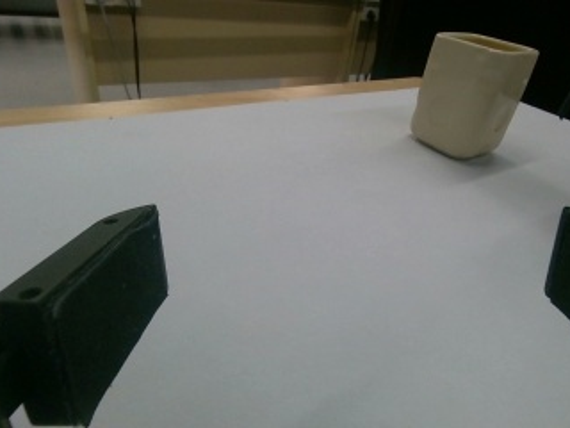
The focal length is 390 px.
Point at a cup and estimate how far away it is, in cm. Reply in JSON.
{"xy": [471, 98], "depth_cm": 36.0}
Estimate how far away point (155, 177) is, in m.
0.291
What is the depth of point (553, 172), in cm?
41.1
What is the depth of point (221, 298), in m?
0.203
